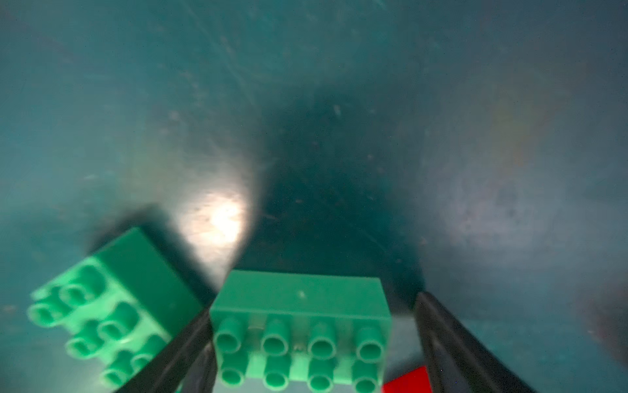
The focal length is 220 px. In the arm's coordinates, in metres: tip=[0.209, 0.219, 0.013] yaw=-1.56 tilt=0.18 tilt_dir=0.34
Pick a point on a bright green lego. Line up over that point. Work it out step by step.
Bright green lego: at (121, 300)
Where the gripper would land: (311, 310)
Error right in the picture ≈ -0.065 m
Error up in the picture ≈ 0.018 m
Picture right, in the arm's axes = (cos(yaw), sin(yaw)) = (cos(-1.56), sin(-1.56)) = (0.011, -1.000)
Picture up, in the arm's axes = (-sin(yaw), cos(yaw)) = (1.000, 0.011)
Move = error right * picture right + error up * picture up = -0.065 * (0.011, -1.000) + 0.018 * (1.000, 0.011) = (0.017, 0.065) m
New position = tip + move = (0.209, 0.219) + (0.017, 0.065) = (0.226, 0.284) m
Length of the move = sqrt(0.017^2 + 0.065^2) = 0.067 m
Lined up to begin with (within 0.02 m)? 0.067 >= 0.02, so no
